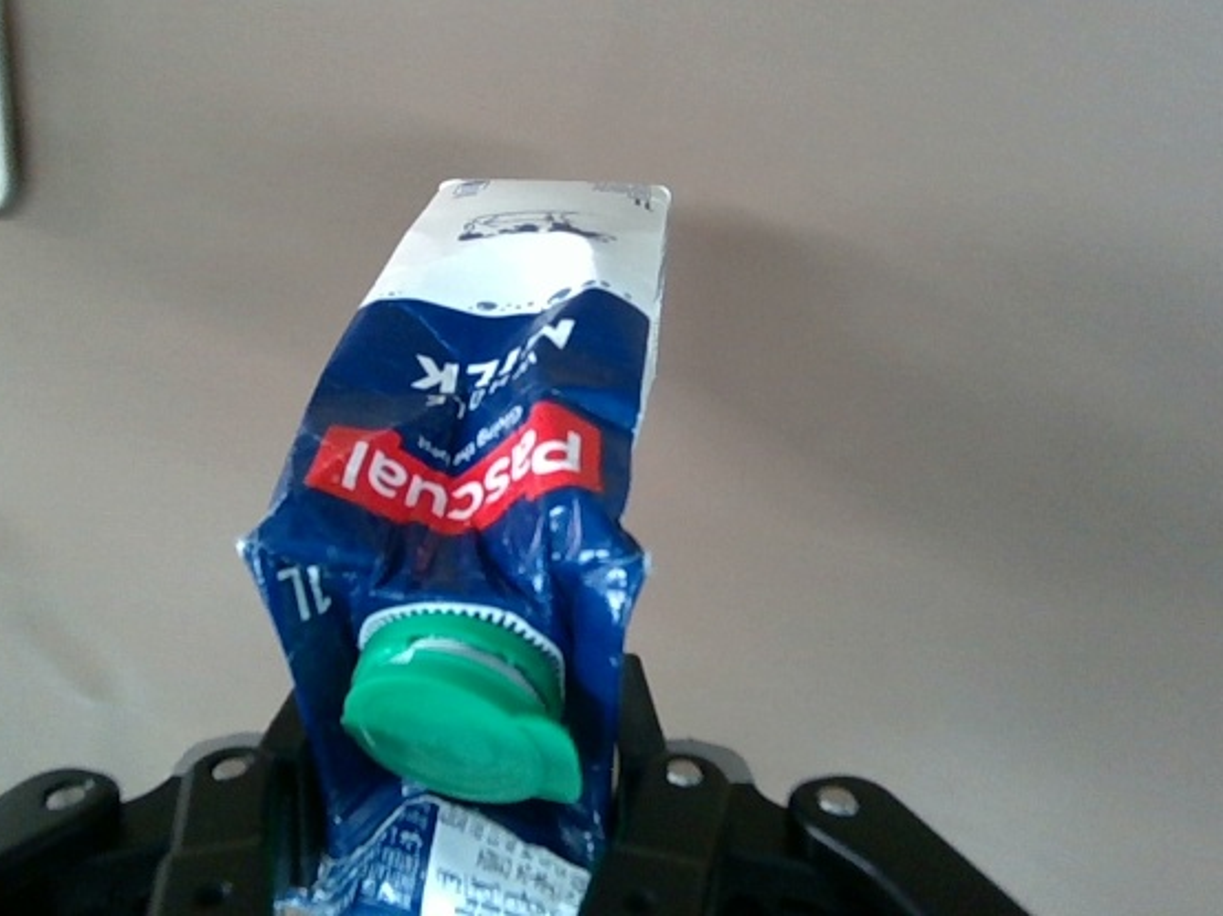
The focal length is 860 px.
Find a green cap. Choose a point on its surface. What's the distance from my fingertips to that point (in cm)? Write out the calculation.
Where the fingertips would meet: pixel (483, 700), depth ≈ 16.4 cm
Green cap: pixel (455, 700), depth ≈ 11.2 cm
Forward = object depth − fingertip depth = 11.2 − 16.4 = -5.2 cm
Right of the fingertips ≈ 0.0 cm
Down from the fingertips ≈ -1.9 cm
Distance = √(forward² + right² + down²) = √((-5.2)² + 0.0² + (-1.9)²) = 5.5 cm
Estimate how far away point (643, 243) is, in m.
0.209
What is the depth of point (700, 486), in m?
0.446
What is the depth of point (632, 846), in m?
0.096
